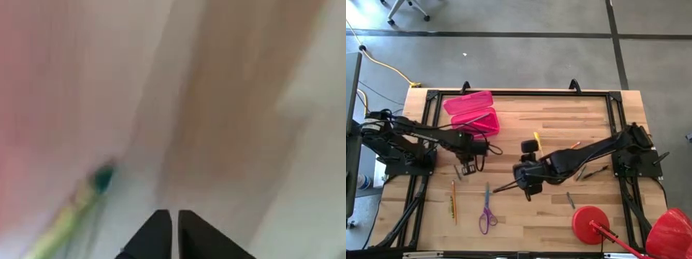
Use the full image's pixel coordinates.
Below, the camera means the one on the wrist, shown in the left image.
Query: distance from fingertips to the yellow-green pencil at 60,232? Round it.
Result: 5 cm.
